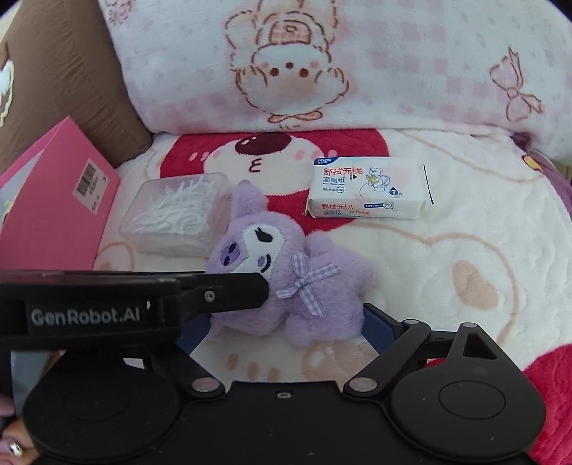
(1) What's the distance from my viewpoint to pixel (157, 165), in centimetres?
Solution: roughly 26.5 cm
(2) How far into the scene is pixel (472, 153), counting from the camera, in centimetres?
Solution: roughly 18.2 cm
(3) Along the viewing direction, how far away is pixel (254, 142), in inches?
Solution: roughly 9.5 in
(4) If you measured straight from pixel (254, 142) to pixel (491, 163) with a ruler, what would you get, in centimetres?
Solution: roughly 22.3 cm
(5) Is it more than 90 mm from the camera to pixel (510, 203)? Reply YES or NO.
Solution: YES
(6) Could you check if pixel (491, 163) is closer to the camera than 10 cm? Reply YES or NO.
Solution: NO
